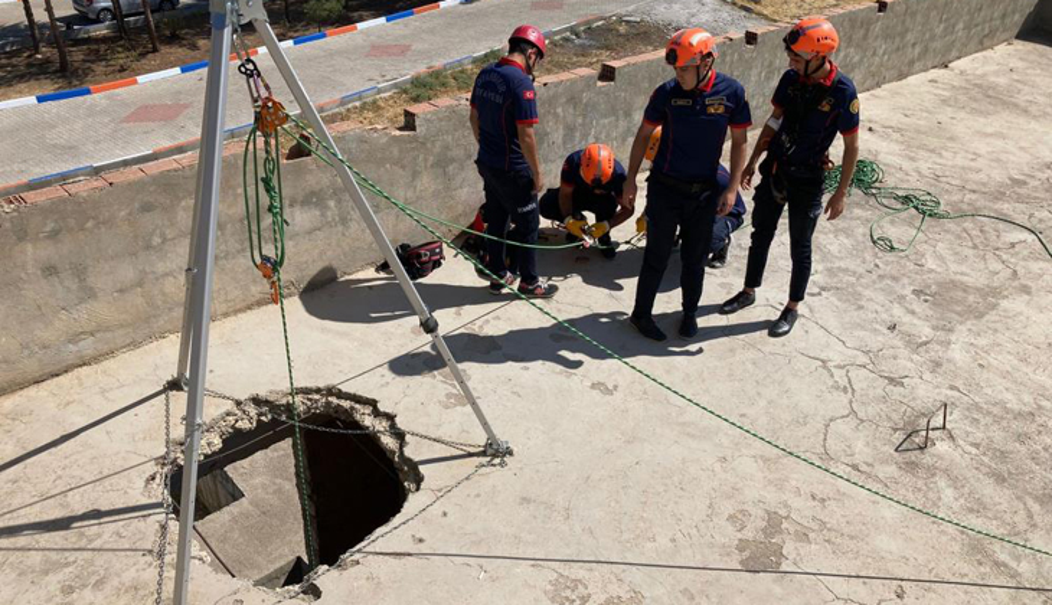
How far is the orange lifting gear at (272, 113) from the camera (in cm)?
346.3
